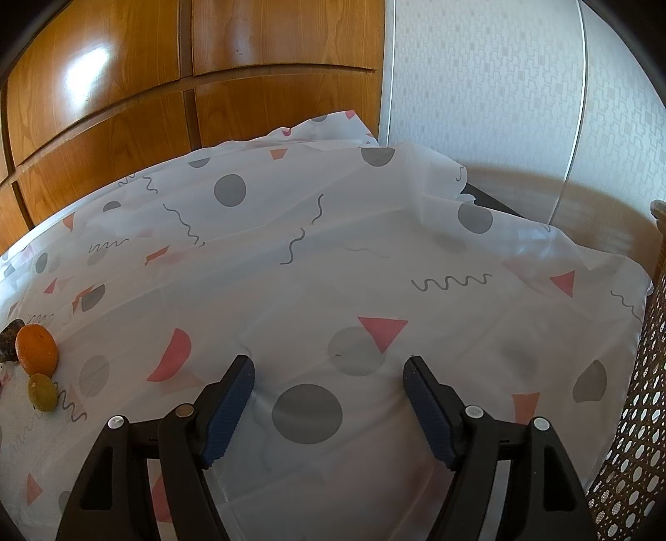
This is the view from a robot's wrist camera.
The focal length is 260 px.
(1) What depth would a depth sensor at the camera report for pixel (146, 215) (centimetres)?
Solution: 21.0
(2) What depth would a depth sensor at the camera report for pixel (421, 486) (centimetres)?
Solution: 7.4
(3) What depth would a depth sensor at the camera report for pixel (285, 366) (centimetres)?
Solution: 11.8
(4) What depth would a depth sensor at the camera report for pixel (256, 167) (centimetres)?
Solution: 20.2
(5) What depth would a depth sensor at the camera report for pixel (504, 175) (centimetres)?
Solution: 29.6
